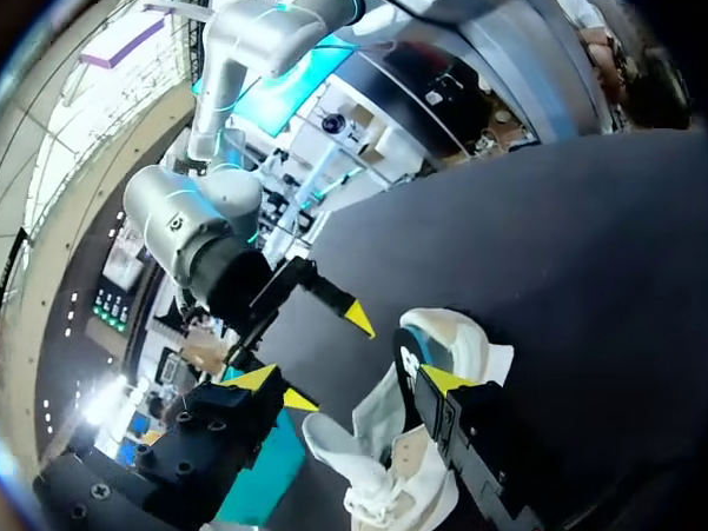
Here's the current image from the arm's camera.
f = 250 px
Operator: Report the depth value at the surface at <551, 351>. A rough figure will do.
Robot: 0.2 meters
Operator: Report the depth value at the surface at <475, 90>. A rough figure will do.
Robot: 1.6 meters
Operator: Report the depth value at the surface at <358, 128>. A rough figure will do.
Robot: 2.5 meters
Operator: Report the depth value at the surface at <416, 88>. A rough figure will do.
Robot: 1.5 meters
